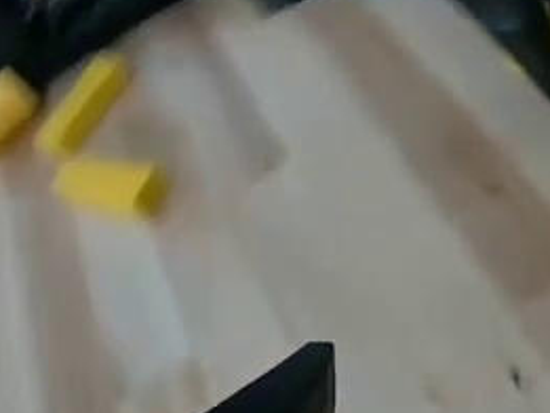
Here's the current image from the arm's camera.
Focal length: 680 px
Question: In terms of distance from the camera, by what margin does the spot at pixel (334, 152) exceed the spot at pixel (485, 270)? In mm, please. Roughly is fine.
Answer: Roughly 84 millimeters.

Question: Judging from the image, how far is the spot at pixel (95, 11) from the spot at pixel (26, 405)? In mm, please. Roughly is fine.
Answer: Straight line: 295 millimeters.

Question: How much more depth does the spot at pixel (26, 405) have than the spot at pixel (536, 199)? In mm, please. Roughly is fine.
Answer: Looks like 73 millimeters.

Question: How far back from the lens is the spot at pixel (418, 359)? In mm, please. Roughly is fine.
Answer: I'd say 276 millimeters.

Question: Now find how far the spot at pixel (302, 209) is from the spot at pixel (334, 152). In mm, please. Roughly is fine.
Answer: 37 millimeters

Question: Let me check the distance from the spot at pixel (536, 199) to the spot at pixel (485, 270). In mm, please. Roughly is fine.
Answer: Close to 42 millimeters.

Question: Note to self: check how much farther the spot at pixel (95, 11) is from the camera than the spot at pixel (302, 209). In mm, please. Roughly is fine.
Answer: Close to 179 millimeters.

